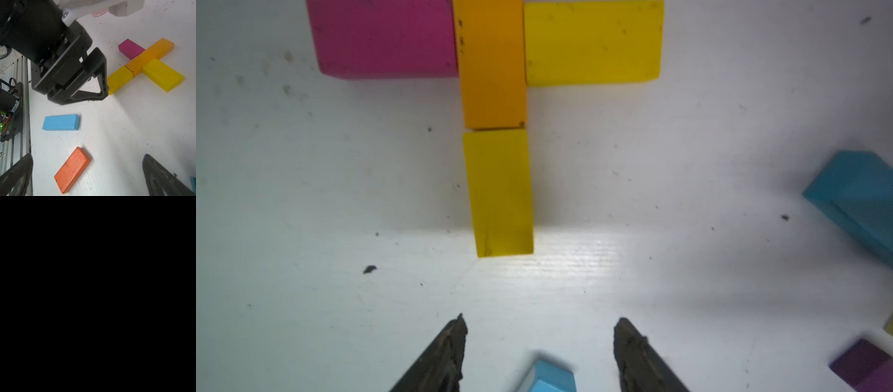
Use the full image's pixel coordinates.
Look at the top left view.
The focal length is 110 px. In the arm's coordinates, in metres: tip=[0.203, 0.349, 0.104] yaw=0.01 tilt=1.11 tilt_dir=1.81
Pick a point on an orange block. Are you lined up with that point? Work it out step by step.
Orange block: pixel (73, 169)
Going straight down, the gripper lands at: (111, 167)
Gap right in the picture: about -0.059 m
Gap up in the picture: about -0.002 m
Picture right, in the arm's axes = (cos(yaw), sin(yaw)) = (cos(0.01), sin(0.01)) = (1.000, 0.010)
Picture up, in the arm's axes = (-sin(yaw), cos(yaw)) = (-0.010, 1.000)
Move = gap right * picture right + gap up * picture up = -0.059 * (1.000, 0.010) + (-0.002) * (-0.010, 1.000) = (-0.059, -0.003) m
New position = tip + move = (0.203, 0.349) + (-0.059, -0.003) = (0.144, 0.346) m
Length of the move = sqrt((-0.059)^2 + (-0.003)^2) = 0.059 m
Lined up (within 0.02 m)? 0.059 >= 0.02, so no
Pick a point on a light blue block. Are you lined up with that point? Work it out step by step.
Light blue block: pixel (61, 122)
Going straight down, the gripper lands at: (111, 167)
Gap right in the picture: about -0.093 m
Gap up in the picture: about 0.078 m
Picture right, in the arm's axes = (cos(yaw), sin(yaw)) = (cos(0.01), sin(0.01)) = (1.000, 0.010)
Picture up, in the arm's axes = (-sin(yaw), cos(yaw)) = (-0.010, 1.000)
Move = gap right * picture right + gap up * picture up = -0.093 * (1.000, 0.010) + 0.078 * (-0.010, 1.000) = (-0.094, 0.077) m
New position = tip + move = (0.203, 0.349) + (-0.094, 0.077) = (0.109, 0.426) m
Length of the move = sqrt((-0.094)^2 + 0.077^2) = 0.122 m
Lined up (within 0.02 m)? 0.122 >= 0.02, so no
